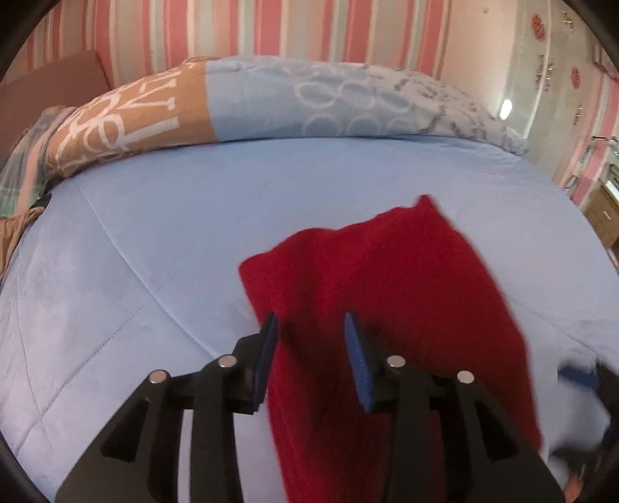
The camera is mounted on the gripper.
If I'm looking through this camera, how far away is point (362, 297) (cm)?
Point (362, 297) sits about 14.6 centimetres away.
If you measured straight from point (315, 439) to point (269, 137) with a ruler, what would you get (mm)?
Roughly 520 millimetres in a straight line.
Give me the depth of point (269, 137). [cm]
Maybe 47.1 centimetres.
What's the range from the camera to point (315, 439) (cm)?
9.5 centimetres from the camera.
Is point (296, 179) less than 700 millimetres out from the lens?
Yes
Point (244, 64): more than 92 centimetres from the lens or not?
No
